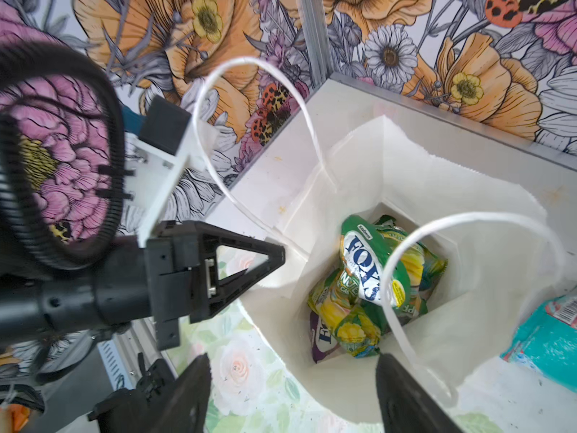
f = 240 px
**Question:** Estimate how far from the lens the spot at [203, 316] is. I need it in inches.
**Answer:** 6.8 inches

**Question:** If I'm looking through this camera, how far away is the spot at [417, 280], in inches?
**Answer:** 10.8 inches

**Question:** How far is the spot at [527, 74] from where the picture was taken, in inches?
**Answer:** 15.0 inches

